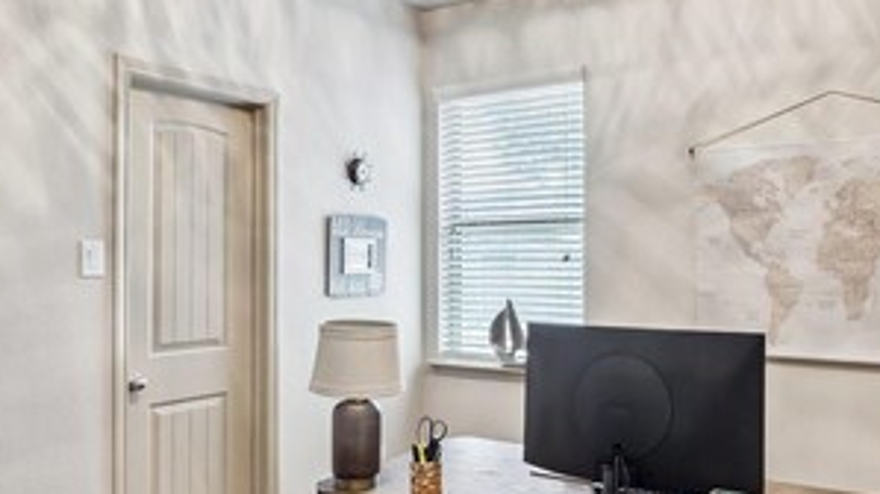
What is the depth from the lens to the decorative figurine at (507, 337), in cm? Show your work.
Opposite edges: (508, 299), (507, 366)
True span across the line of sight ≈ 33.7 cm
Span in the image = √((508 − 507)² + (366 − 299)²) = 67 px
Focal length ≈ 800 px
Distance = focal length × true span ÷ span in the image = 800 × 33.7 ÷ 67 = 402.4 cm
